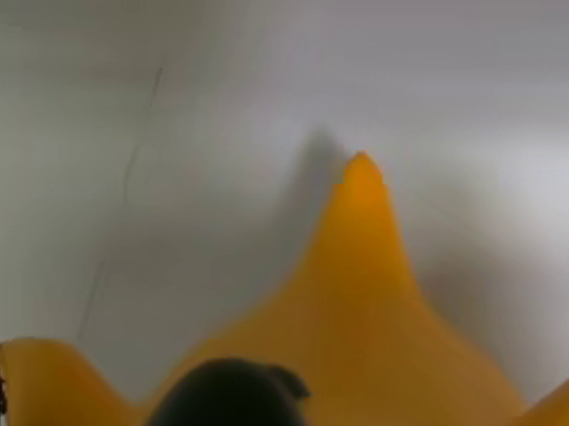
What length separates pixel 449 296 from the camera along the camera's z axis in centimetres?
17.6

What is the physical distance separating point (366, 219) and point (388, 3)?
6.4 cm

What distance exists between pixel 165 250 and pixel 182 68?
5.1cm

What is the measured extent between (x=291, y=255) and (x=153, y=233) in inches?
1.37

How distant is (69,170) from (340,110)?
0.234 feet

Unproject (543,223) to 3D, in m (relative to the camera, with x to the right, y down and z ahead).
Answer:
(0.060, 0.002, 0.178)

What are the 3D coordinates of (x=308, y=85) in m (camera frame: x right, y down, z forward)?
(0.007, -0.033, 0.202)

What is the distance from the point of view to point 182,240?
192 millimetres

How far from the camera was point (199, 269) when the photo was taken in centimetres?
18.8

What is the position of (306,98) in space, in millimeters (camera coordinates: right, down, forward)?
(6, -30, 201)

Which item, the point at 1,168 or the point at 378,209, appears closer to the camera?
the point at 378,209

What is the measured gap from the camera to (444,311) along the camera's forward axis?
17.5cm

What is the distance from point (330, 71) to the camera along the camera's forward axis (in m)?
0.20

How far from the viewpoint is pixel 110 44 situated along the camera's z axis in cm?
21.7

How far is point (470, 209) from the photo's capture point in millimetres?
182

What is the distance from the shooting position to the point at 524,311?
17.2 centimetres

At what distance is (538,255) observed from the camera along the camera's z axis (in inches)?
6.91

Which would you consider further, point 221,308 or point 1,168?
point 1,168

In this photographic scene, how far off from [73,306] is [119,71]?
65mm

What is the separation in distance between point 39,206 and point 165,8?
0.07 metres
